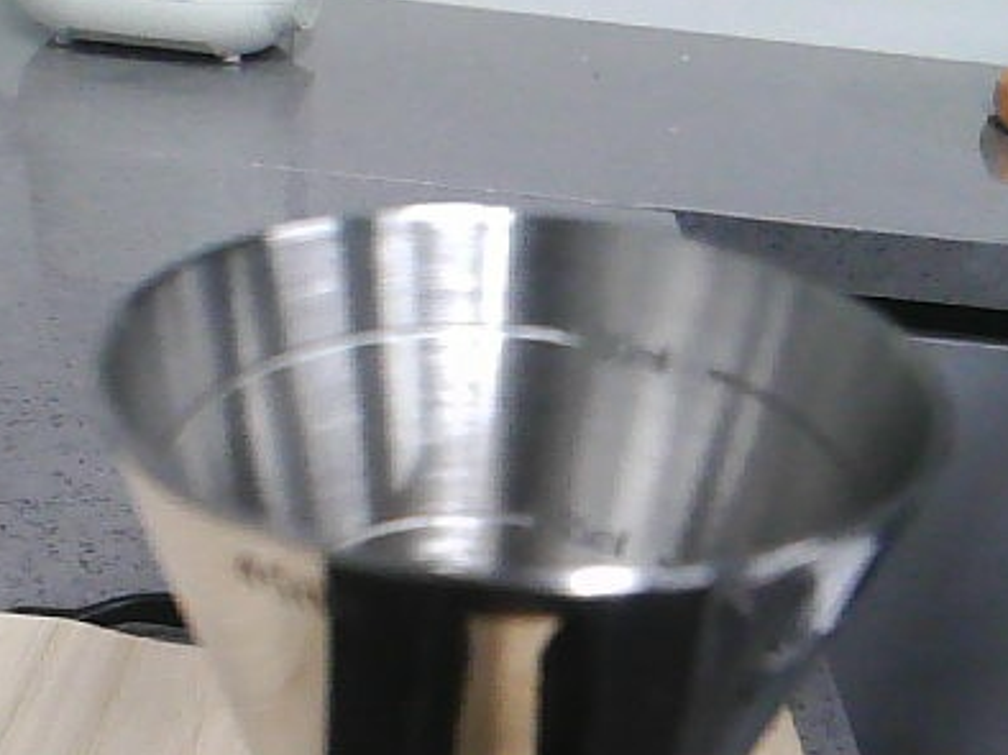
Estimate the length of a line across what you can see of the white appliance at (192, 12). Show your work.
Physical size ≈ 20.0 cm
Edge pixels: (26, 12), (310, 12)
Size in the image = 310 - 26 = 284 px
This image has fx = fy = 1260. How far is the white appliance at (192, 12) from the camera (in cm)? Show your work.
Distance = focal length * physical size / size in the image = 1260 * 20.0 / 284 = 88.7 cm
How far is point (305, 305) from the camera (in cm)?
9.2
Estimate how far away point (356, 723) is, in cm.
6.2
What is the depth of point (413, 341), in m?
0.097
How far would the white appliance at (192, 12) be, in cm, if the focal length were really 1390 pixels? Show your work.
Distance = focal length * physical size / size in the image = 1390 * 20.0 / 284 = 97.9 cm
